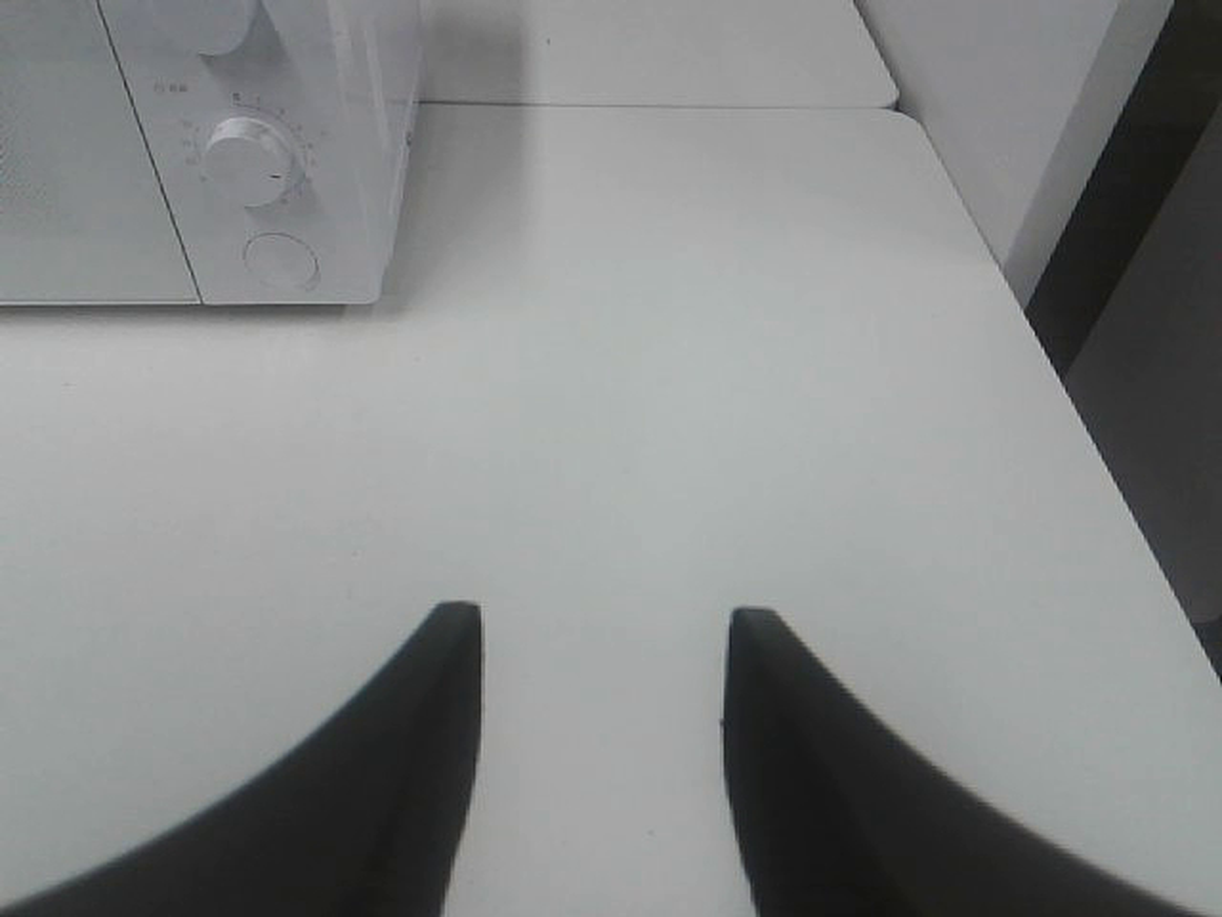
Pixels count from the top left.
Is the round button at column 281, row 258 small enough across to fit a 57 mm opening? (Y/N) Y
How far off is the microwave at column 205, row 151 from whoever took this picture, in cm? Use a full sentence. The distance from the camera to the microwave at column 205, row 151 is 42.7 cm.
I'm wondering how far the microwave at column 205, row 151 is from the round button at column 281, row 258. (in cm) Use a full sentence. Measured in 3D, the distance from the round button at column 281, row 258 to the microwave at column 205, row 151 is 7.4 cm.
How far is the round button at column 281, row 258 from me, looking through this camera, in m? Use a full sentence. Looking through the camera, the round button at column 281, row 258 is about 0.491 m away.
